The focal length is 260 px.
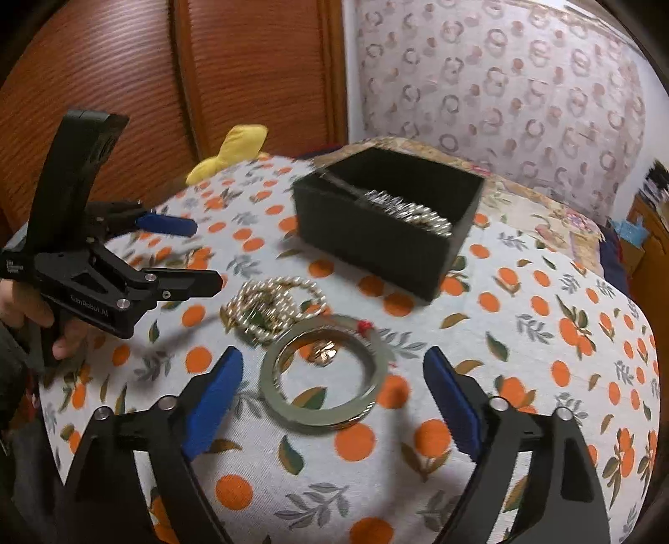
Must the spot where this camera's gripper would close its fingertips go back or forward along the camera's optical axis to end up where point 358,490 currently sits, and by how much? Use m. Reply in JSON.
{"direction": "back", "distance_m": 0.034}

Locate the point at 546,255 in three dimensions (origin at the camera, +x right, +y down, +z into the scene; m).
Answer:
(0.228, -0.029, 0.204)

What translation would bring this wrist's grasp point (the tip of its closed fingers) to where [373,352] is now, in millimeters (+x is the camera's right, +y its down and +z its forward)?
(21, 2, 6)

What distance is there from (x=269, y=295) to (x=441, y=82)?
2051 millimetres

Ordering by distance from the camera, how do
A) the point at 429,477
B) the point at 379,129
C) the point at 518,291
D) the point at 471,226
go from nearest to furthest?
the point at 429,477, the point at 518,291, the point at 471,226, the point at 379,129

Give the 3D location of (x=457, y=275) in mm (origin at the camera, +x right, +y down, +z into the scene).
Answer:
(101, -6, 192)

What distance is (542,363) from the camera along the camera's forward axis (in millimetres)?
129

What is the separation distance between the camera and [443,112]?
1.499m

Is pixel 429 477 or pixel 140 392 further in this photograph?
pixel 140 392

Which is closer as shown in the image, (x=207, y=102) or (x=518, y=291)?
(x=518, y=291)

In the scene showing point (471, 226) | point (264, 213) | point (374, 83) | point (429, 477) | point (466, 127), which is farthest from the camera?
point (374, 83)

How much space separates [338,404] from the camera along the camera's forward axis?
0.129m

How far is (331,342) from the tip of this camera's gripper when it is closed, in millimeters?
25

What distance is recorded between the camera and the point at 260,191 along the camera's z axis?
313 millimetres

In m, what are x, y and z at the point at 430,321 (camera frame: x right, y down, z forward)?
(0.066, 0.026, 0.163)

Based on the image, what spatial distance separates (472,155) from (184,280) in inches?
81.89

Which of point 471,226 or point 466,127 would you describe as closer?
point 471,226

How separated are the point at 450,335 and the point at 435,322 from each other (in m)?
0.014

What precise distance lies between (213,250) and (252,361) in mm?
133

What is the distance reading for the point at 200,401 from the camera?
0.073 meters

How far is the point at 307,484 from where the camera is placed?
9.9cm

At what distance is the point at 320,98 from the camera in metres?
1.009

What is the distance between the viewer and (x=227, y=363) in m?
0.099

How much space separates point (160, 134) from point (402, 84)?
1.796m

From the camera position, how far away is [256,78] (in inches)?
27.69

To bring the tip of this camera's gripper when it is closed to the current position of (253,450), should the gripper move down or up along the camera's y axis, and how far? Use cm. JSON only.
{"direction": "down", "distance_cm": 5.3}

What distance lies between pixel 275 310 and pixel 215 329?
0.158 feet
